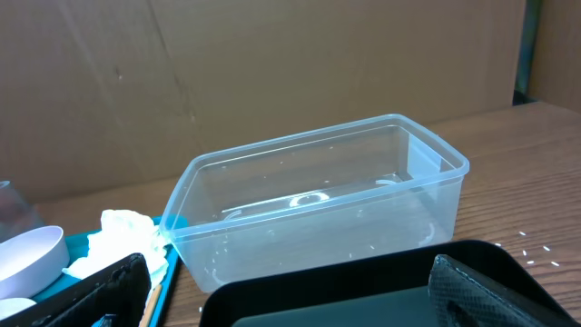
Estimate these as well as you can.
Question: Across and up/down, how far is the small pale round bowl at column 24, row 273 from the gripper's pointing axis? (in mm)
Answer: The alignment correction needed for the small pale round bowl at column 24, row 273 in the end effector's frame is 321 mm left and 200 mm down.

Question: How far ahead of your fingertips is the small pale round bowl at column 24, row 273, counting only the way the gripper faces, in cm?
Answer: Along the tool axis, the small pale round bowl at column 24, row 273 sits beyond the tool tip by 19.3 cm.

